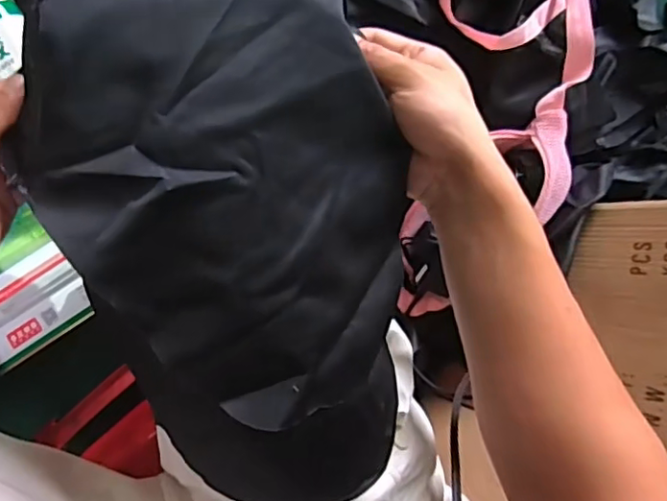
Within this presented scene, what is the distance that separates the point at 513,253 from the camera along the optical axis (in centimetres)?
37.3

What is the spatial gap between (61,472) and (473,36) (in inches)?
23.75

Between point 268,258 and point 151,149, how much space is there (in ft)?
0.298

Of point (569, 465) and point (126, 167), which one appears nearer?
point (126, 167)

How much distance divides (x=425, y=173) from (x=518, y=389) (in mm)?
143

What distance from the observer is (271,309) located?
0.335 metres

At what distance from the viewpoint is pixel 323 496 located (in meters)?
0.380

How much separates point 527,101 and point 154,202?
1.869 feet

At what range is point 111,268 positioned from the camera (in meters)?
0.314

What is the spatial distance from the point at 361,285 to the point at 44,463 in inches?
11.58

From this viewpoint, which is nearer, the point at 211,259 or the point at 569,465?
the point at 211,259

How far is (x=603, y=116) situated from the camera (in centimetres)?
78.7

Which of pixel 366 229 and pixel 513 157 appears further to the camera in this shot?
pixel 513 157

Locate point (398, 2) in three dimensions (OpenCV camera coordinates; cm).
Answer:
(7.0, -27.7, 64.1)

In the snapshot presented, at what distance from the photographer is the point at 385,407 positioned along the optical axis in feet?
1.286

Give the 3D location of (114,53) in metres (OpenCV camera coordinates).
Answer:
(-0.120, -0.108, 0.295)

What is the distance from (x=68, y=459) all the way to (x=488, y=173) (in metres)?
0.389

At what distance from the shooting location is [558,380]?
0.375m

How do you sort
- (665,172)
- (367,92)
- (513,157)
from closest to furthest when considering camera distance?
(367,92) → (513,157) → (665,172)

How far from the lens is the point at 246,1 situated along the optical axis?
1.037ft

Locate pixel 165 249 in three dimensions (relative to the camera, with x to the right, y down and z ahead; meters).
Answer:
(-0.096, -0.001, 0.319)

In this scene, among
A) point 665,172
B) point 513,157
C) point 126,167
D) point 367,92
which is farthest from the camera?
point 665,172

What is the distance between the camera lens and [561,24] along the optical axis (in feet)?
2.361
